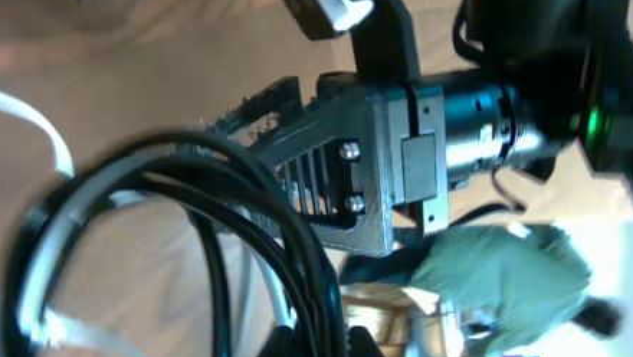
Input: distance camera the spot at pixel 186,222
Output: Its depth is about 429 millimetres.
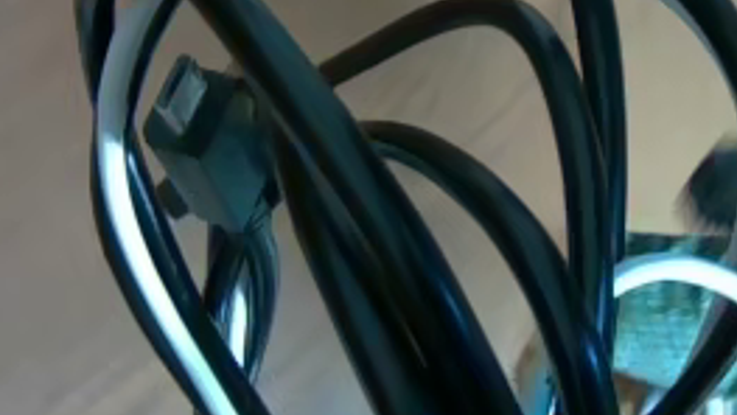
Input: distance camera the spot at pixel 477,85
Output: Its depth is about 628 millimetres.
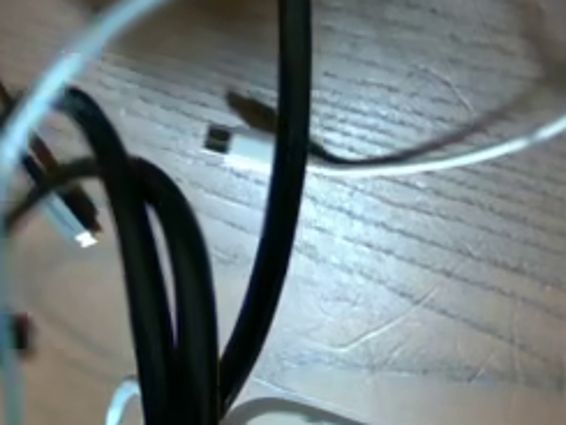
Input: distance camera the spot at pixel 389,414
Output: Its depth is about 255 millimetres.
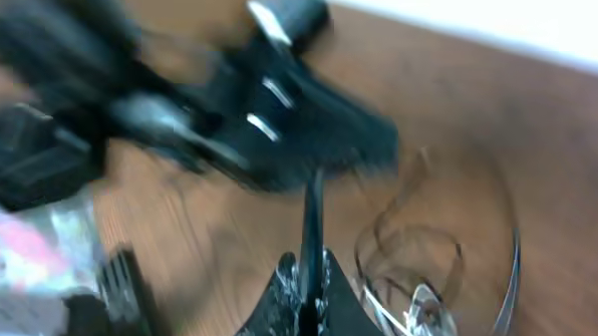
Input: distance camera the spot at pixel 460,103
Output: Its depth is about 503 millimetres.
